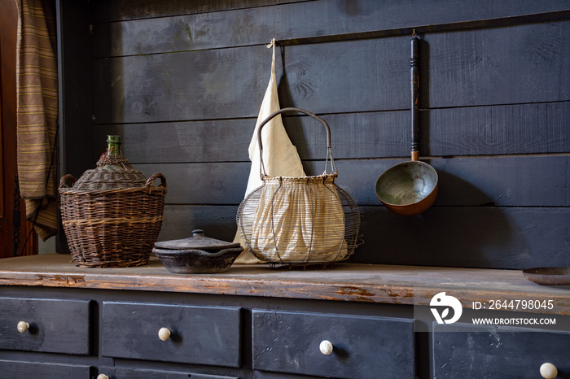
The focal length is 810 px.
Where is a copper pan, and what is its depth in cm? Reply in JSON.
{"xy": [414, 172], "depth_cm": 256.2}
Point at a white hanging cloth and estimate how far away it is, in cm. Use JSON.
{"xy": [273, 150], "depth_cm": 265.2}
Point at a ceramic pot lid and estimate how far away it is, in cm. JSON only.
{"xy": [196, 243], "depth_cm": 233.8}
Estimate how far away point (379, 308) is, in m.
2.121
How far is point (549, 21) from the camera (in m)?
2.470
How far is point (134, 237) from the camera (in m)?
2.502
